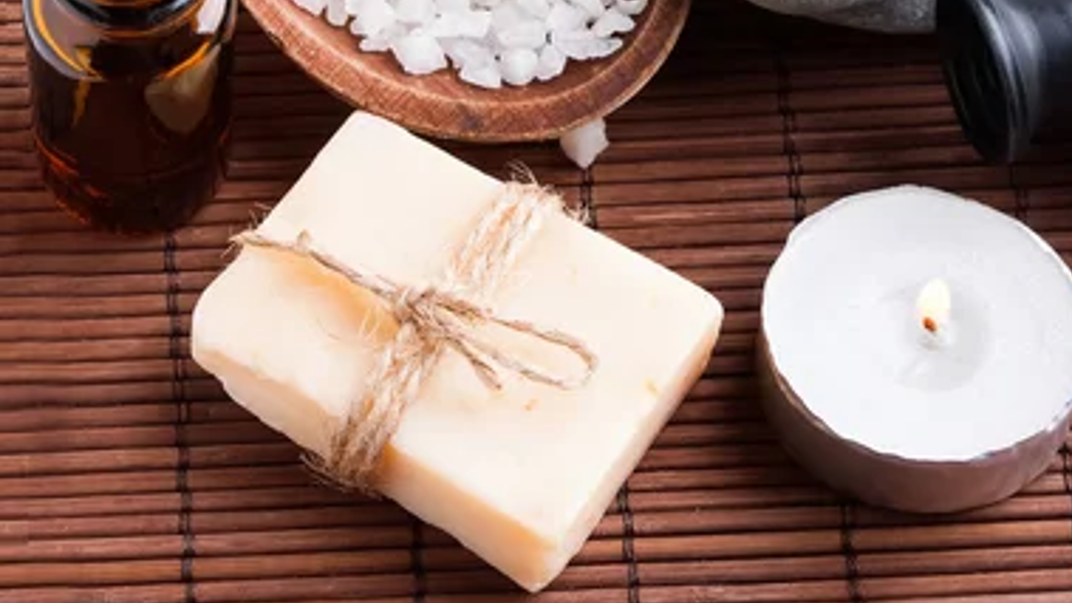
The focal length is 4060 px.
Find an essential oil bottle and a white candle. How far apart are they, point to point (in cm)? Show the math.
Essential oil bottle: at (128, 41), depth ≈ 46.5 cm
White candle: at (923, 349), depth ≈ 47.3 cm
Difference in the image plane ≈ 9.8 cm
Depth difference = 47.3 - 46.5 = 0.8 cm
Straight-line distance = √(difference in the image plane² + depth difference²) = √(9.8² + 0.8²) = 9.8 cm
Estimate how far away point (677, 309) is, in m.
0.472
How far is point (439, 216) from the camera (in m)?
0.477
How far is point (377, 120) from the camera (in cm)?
48.3
